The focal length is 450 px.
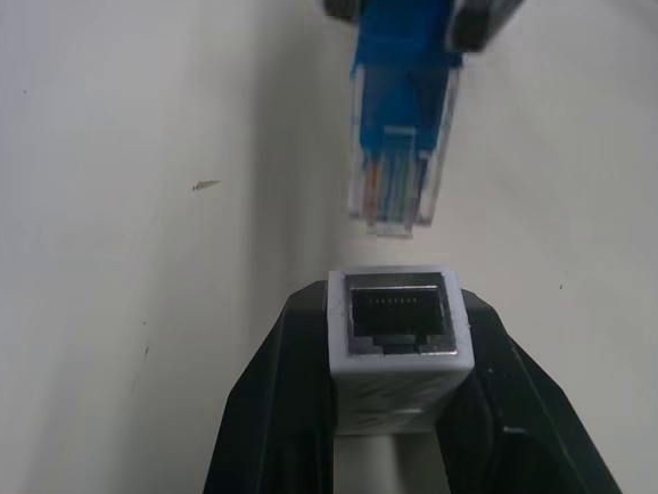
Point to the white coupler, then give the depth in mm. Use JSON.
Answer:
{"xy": [399, 331], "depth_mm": 69}

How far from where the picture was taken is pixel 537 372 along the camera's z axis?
65mm

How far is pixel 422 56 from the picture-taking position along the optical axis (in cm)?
6.2

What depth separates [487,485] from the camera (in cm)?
6.1

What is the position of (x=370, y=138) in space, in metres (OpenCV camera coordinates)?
(0.006, -0.016, 0.068)

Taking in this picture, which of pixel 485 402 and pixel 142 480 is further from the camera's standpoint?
pixel 142 480

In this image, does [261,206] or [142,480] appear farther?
[261,206]

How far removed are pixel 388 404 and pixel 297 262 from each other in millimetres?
46

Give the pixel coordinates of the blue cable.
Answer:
(401,150)

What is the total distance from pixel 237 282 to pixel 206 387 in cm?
2.5

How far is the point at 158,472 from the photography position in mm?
85

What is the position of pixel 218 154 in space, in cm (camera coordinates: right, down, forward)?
(-3.1, -2.6, 12.7)

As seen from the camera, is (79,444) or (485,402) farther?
(79,444)

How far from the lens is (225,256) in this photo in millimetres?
110

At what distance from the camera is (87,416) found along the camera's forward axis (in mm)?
90

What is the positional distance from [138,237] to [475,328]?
8.2 centimetres

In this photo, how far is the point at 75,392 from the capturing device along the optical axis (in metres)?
0.093

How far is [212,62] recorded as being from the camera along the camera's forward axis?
14.7 centimetres

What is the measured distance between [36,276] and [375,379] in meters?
0.086
